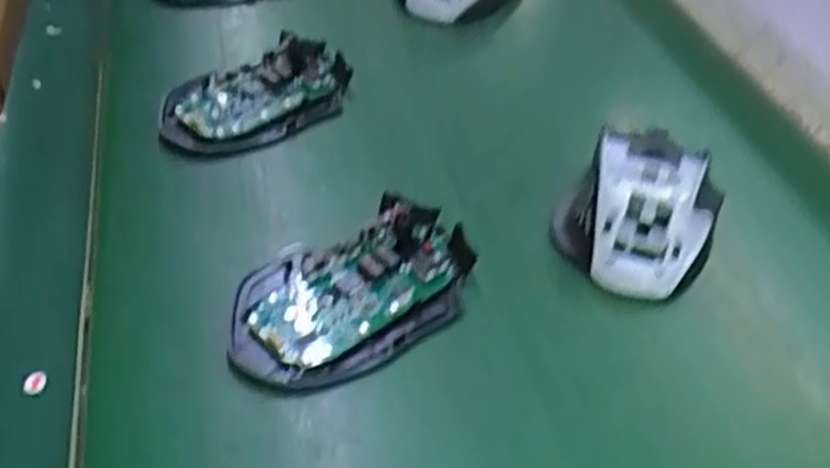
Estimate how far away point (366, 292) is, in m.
0.34
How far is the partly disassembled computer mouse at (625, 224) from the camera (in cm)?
39.1
